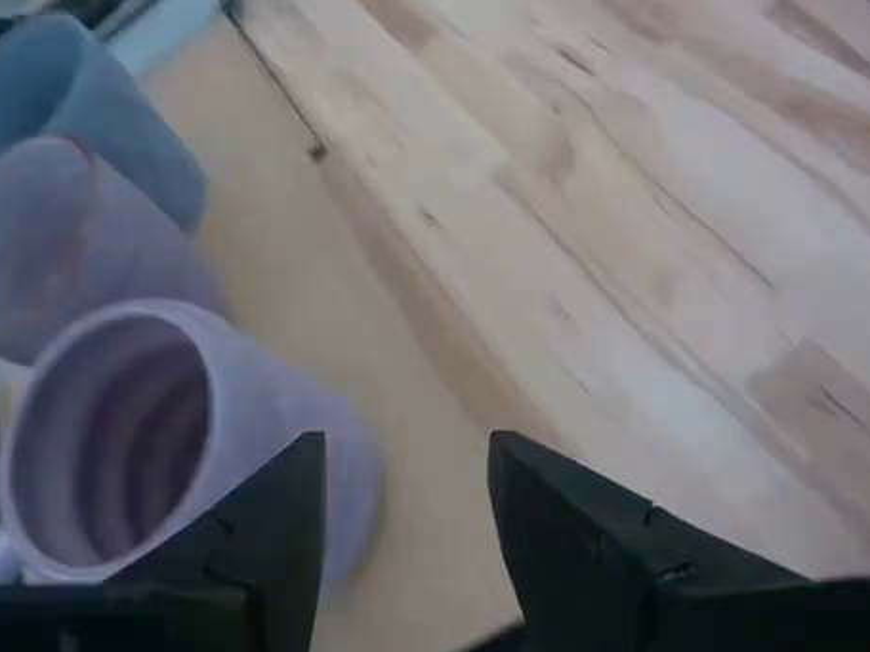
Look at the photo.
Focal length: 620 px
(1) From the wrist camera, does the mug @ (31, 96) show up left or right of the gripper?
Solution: left
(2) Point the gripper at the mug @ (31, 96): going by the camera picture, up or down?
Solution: up
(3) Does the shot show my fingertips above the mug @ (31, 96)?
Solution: no
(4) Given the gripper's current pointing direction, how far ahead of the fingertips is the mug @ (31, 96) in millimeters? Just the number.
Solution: 229
